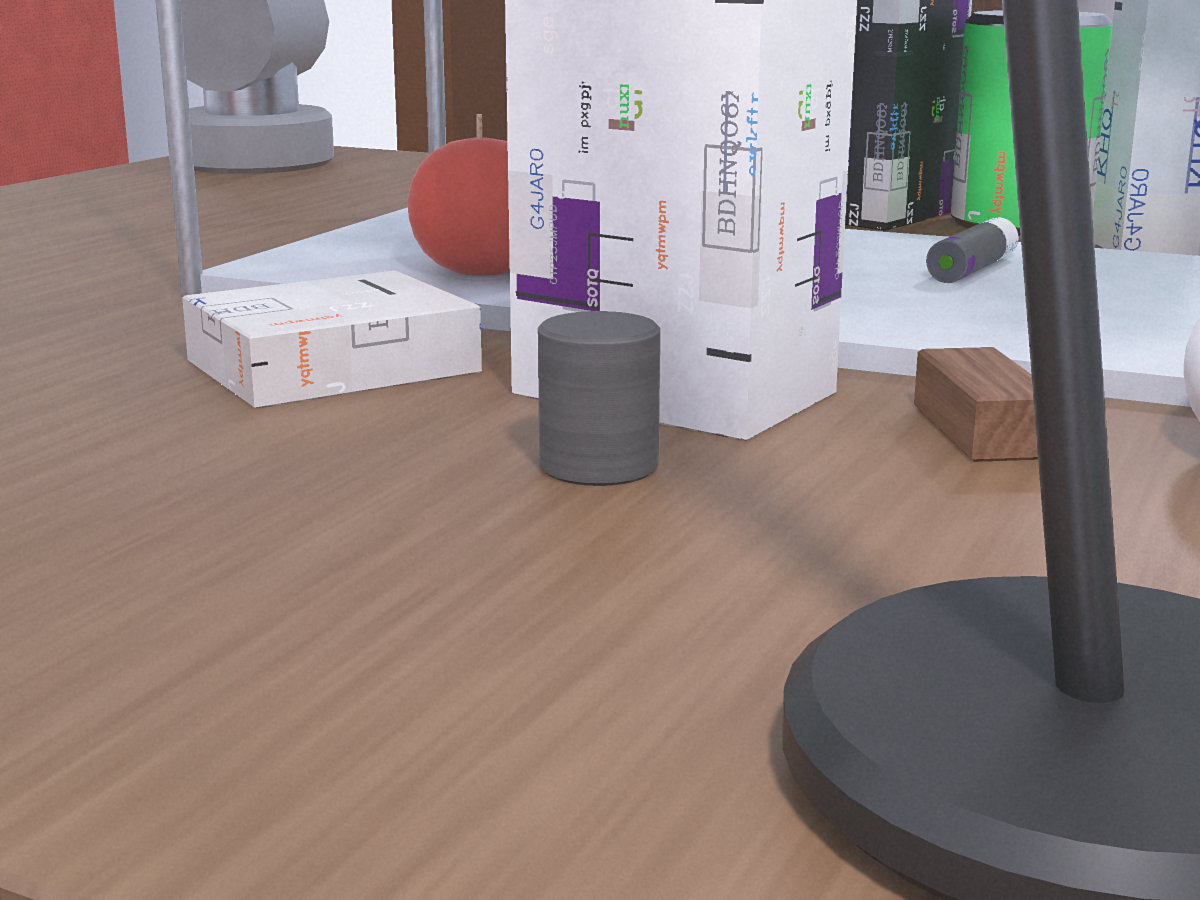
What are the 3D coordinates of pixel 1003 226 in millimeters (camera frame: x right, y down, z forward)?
(179, -99, 681)

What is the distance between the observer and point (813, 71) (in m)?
0.468

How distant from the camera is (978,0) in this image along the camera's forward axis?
147.98 inches

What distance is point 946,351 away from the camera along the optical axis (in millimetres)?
500

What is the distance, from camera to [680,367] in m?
0.482

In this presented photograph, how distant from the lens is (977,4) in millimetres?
3762

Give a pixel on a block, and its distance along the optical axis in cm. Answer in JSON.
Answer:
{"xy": [978, 401], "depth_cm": 45.1}

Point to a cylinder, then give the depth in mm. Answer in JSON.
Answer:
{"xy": [599, 397], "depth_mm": 428}

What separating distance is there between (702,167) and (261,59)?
597 mm

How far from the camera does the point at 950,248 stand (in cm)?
64.1

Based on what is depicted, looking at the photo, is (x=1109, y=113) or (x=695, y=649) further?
(x=1109, y=113)

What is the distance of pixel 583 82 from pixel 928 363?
0.141 m

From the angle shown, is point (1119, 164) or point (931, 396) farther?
point (1119, 164)

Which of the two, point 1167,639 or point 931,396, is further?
point 931,396

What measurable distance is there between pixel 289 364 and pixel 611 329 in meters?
0.130

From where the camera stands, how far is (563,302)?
19.72 inches

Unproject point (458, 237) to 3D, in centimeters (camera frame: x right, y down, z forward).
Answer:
(-5.8, -8.7, 63.0)

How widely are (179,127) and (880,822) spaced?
1.593 ft

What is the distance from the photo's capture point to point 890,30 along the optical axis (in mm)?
783
